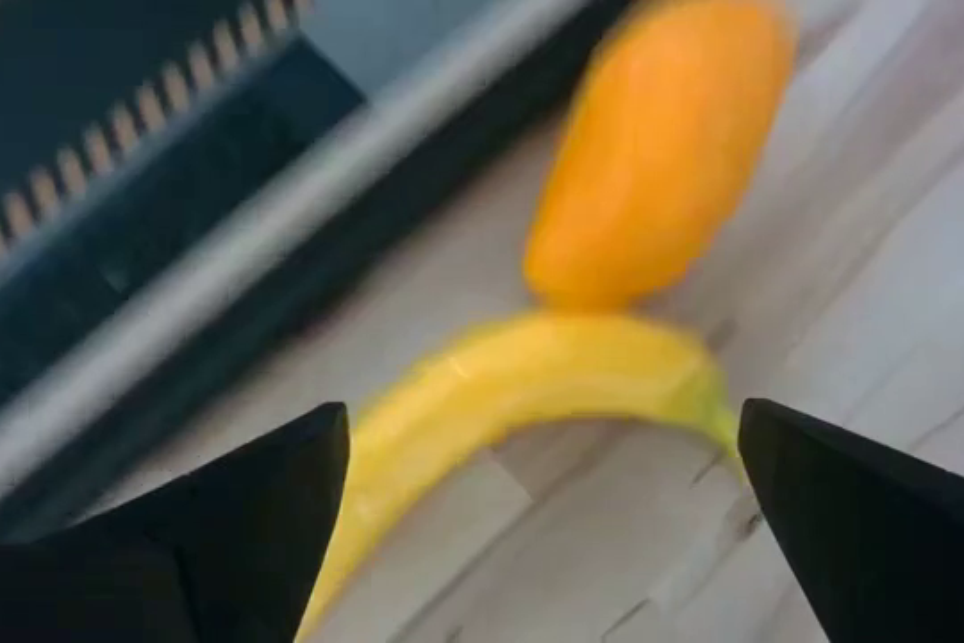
Does nudging the yellow banana located at [513, 383] on its right side, as the camera sees it, move it closer or farther, relative to the orange fruit located at [664, 143]?
1) farther
2) closer
1
If you traced a finger across the picture starting from its right side, would it hit the orange fruit located at [664, 143] after the yellow banana located at [513, 383]?
1) no
2) yes
1
Using screen coordinates where y increases downward, is the dy needed to move a cursor from the yellow banana located at [513, 383] to the orange fruit located at [664, 143] negative or positive?
1) negative
2) positive
1
